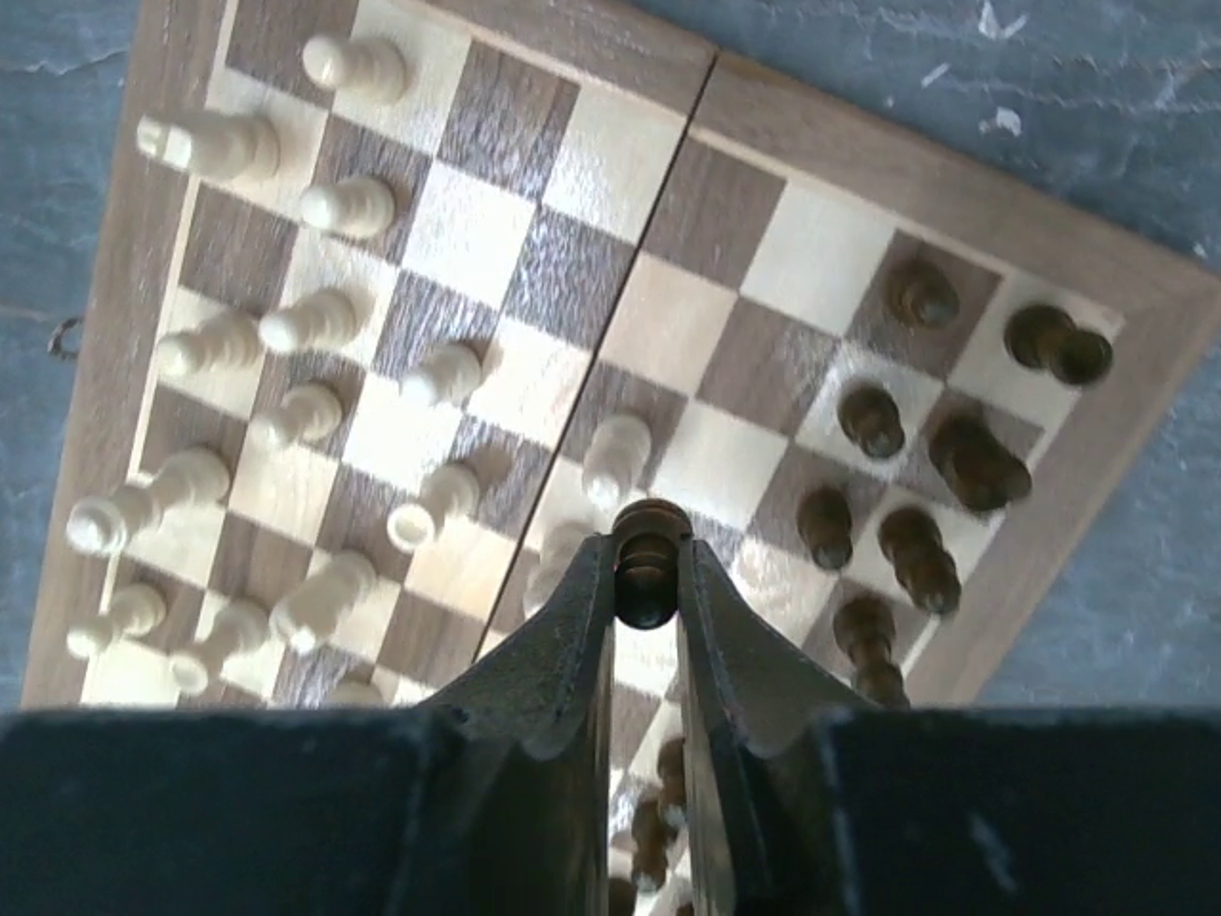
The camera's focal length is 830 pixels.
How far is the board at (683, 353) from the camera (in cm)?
23.2
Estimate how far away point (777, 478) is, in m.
0.230
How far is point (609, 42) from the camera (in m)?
0.200
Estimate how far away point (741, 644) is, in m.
0.095
